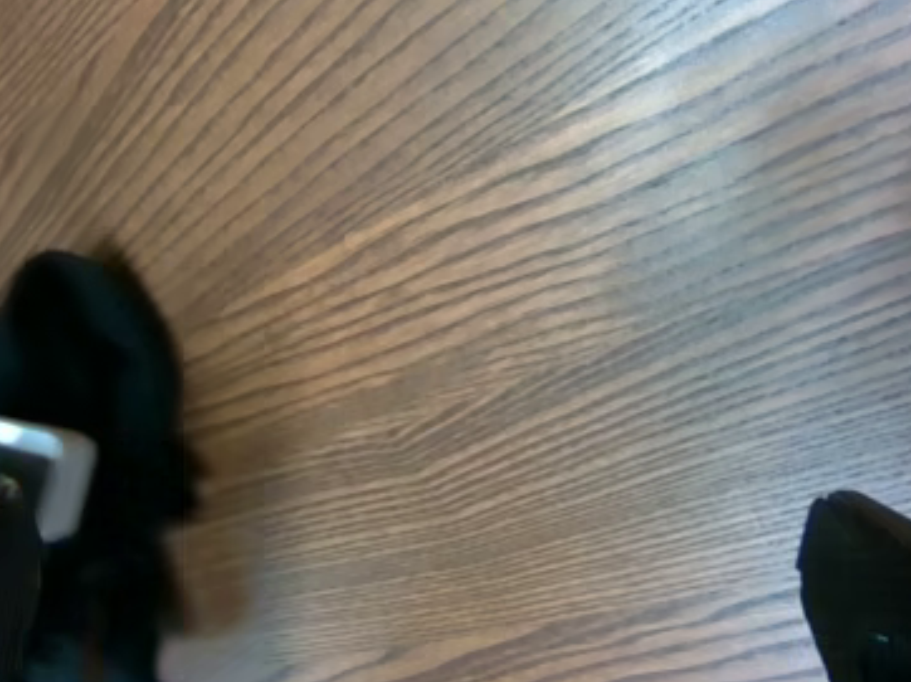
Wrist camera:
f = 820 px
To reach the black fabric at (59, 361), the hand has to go left.
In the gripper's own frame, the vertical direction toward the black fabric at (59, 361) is down.
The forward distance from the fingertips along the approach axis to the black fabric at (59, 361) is 22.4 cm.
